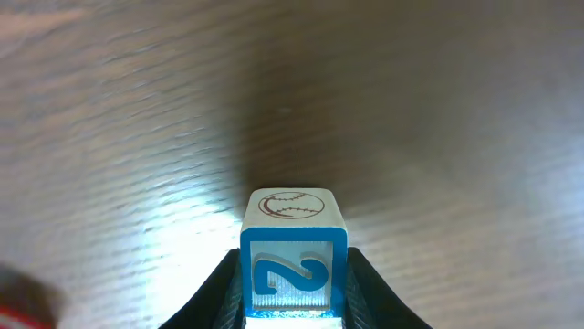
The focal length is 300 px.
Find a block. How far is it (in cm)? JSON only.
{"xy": [293, 238], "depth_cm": 7.7}
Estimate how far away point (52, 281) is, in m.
0.116
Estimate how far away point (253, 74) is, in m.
0.101
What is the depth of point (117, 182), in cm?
10.8
